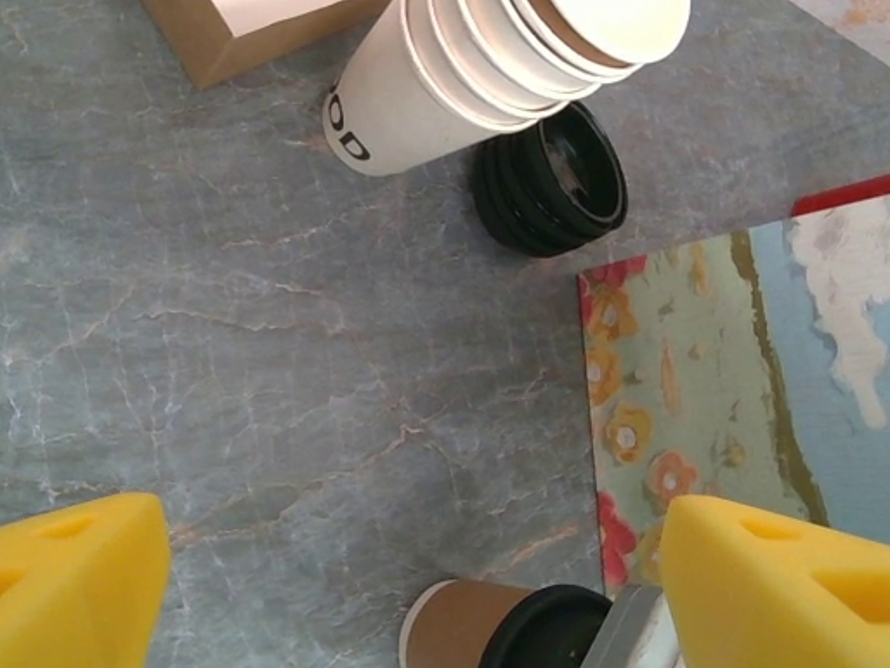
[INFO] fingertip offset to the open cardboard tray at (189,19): 11 cm to the left / 4 cm up / 27 cm forward.
